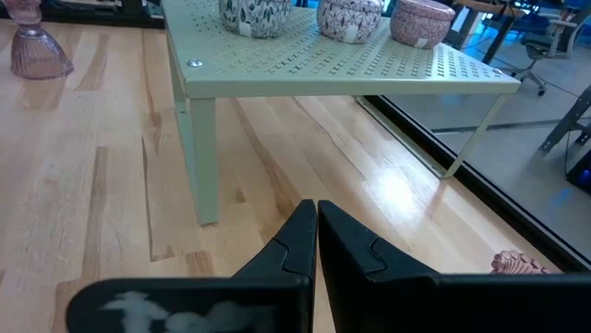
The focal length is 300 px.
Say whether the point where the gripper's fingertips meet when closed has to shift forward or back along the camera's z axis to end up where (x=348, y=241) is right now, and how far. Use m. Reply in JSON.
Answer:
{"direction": "back", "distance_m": 0.036}

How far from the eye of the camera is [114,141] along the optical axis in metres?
0.325

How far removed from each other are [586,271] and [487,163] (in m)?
2.195

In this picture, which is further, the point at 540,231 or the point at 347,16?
the point at 540,231

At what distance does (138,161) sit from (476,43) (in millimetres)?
4082

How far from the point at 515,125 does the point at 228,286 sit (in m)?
3.506

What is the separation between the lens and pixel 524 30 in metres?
3.691

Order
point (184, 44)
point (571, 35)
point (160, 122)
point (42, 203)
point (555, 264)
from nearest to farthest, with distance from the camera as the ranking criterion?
1. point (184, 44)
2. point (42, 203)
3. point (555, 264)
4. point (160, 122)
5. point (571, 35)

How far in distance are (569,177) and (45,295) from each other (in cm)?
295.3

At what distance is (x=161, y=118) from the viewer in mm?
375

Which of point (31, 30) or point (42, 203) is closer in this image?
point (42, 203)

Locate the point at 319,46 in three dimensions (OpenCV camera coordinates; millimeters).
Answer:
(22, -103, 262)

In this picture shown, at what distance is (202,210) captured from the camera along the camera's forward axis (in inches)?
9.76

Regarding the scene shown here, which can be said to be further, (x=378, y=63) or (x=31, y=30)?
(x=31, y=30)

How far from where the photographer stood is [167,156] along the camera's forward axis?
1.051 ft

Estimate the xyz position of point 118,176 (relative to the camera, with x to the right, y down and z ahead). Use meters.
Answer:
(-0.168, 0.011, 0.286)

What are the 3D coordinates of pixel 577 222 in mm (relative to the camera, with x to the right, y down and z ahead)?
(1706, 346, 1779)

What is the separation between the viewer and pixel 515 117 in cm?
294.6

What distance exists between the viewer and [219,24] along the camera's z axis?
26.6 cm

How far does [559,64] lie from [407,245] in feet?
17.051

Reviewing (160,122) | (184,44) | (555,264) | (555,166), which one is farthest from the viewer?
(555,166)

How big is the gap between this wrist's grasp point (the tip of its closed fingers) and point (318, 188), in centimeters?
21.6

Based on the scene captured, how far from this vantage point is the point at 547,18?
356.2 centimetres

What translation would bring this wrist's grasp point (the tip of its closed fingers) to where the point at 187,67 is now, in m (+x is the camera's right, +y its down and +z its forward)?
(-0.076, -0.078, 0.074)

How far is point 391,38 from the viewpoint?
33.8 centimetres

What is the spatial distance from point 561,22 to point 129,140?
193.23 inches

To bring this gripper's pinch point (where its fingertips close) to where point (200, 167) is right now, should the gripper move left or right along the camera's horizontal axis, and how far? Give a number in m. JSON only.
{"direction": "left", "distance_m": 0.079}
